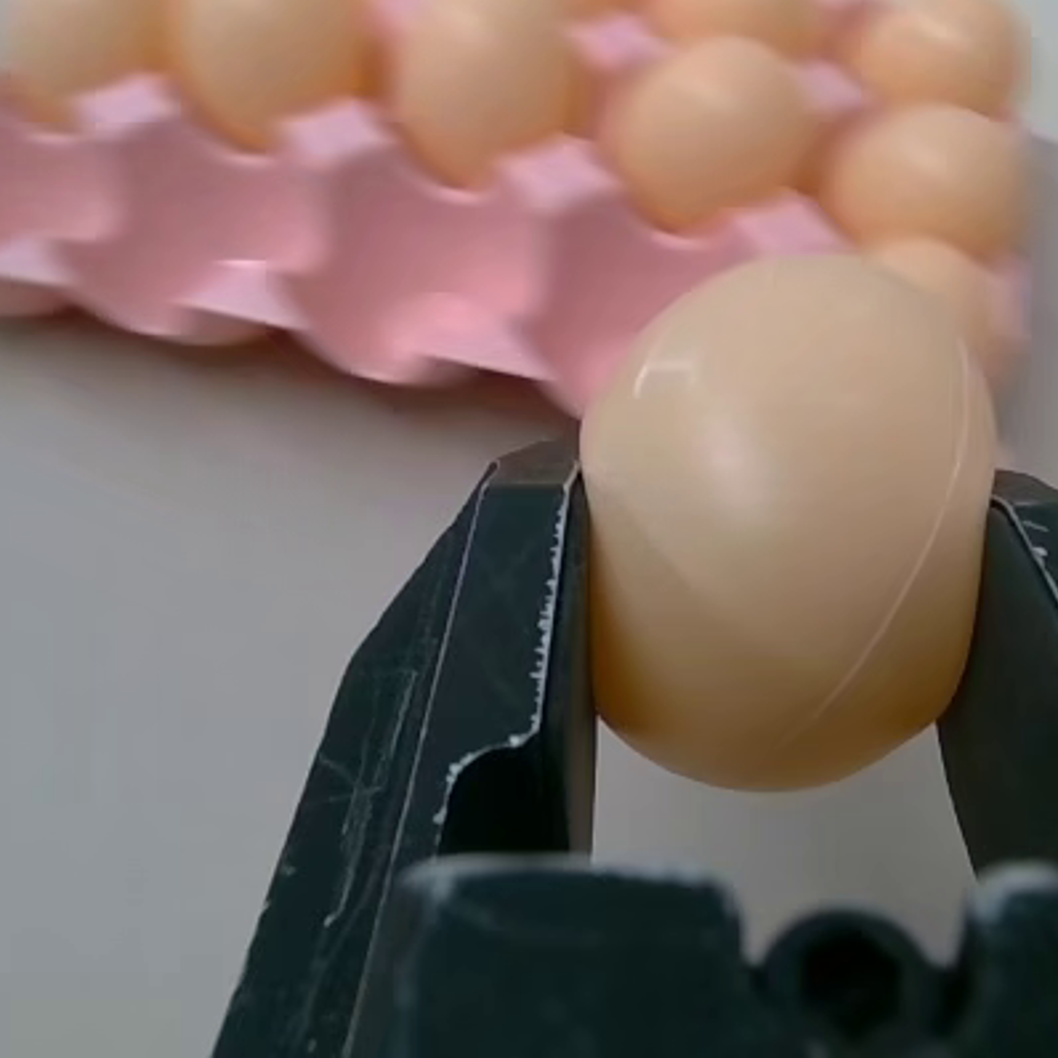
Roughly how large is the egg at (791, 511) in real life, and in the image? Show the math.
Physical span ≈ 4.4 cm
Opposite edges: (778, 260), (806, 785)
Span in pixels = √((806 - 778)² + (785 - 260)²) = 526 px
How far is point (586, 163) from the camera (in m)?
0.216
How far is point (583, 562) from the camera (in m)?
0.079
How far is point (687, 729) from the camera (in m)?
0.080
